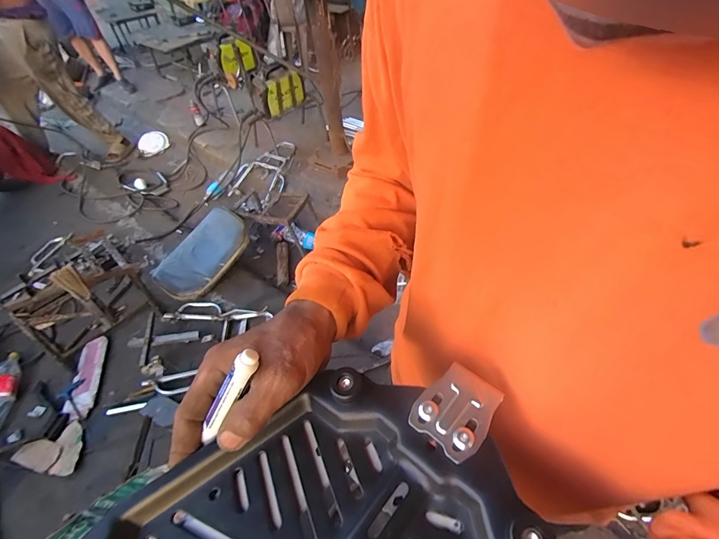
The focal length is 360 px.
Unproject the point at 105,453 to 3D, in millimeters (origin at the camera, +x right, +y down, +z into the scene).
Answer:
(-846, 613, 1203)

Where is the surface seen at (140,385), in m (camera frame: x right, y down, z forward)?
(-0.813, 0.429, 1.343)

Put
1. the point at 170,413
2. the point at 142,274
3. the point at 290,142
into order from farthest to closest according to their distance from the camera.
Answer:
1. the point at 290,142
2. the point at 142,274
3. the point at 170,413

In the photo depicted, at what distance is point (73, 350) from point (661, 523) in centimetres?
187.0

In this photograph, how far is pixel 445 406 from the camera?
238 mm

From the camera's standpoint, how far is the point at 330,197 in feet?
6.99

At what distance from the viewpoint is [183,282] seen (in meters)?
1.68

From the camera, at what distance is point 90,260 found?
1426 millimetres

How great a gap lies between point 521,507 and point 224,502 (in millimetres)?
180

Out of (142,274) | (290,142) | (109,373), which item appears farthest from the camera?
(290,142)

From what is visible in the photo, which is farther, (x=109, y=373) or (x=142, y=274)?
(x=142, y=274)

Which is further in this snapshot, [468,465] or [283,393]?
[283,393]

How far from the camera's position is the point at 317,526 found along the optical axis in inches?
8.66

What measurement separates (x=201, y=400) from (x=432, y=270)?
187mm

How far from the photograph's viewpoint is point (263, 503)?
0.758ft

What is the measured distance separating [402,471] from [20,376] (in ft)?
5.86

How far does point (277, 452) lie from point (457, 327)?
156 mm

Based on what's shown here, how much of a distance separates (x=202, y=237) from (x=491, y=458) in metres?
1.78

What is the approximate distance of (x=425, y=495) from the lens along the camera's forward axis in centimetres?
21.9

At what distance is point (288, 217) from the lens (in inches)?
69.74

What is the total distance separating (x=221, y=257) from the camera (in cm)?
171.1

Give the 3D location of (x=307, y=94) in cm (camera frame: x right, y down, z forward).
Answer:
(-34.0, -115.5, 238.9)

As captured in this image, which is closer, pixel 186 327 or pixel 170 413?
pixel 170 413
